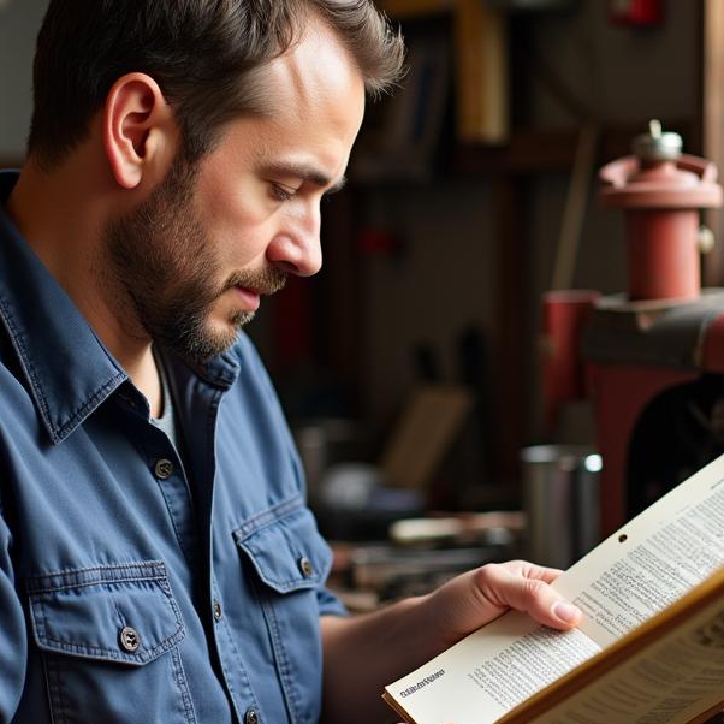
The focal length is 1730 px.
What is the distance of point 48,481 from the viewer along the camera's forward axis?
1.51 meters

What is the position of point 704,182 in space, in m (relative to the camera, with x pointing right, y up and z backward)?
(0.45, 0.24, -2.32)

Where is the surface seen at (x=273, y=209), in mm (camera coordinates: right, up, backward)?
(-84, 144, -1652)

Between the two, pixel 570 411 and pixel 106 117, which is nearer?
pixel 106 117

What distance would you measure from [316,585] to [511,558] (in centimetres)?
87

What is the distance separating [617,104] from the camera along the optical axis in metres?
3.46

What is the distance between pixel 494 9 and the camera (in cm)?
367

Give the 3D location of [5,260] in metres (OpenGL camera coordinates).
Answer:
(-0.33, 0.09, -1.60)

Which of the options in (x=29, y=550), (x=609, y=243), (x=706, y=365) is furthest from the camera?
(x=609, y=243)

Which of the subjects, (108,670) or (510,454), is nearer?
(108,670)

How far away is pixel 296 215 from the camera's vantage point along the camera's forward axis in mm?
1666

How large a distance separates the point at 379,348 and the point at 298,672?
8.57 feet

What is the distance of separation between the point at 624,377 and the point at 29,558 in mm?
971

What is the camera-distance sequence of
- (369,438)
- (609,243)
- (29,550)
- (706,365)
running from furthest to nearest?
(369,438), (609,243), (706,365), (29,550)

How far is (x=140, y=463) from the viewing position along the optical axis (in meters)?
1.63

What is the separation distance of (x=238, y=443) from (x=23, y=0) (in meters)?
3.09

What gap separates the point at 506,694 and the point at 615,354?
72 centimetres

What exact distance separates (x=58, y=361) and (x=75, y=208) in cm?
16

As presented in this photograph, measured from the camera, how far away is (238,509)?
1.81 m

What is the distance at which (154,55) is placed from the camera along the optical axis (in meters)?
1.61

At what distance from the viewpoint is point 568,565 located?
2.43 meters

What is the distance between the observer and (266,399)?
1956 mm
